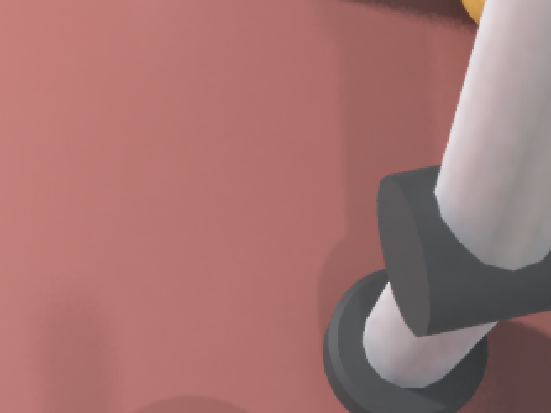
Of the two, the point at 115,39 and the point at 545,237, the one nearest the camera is the point at 545,237.
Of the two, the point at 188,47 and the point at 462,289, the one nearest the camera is the point at 462,289.
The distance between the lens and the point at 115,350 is six hundred six millimetres.
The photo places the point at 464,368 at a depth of five hundred eighty-one millimetres.
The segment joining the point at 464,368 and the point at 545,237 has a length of two hundred three millimetres.
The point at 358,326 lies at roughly five hundred eighty-four millimetres from the camera.
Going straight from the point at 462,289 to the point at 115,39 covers three hundred thirty-one millimetres.
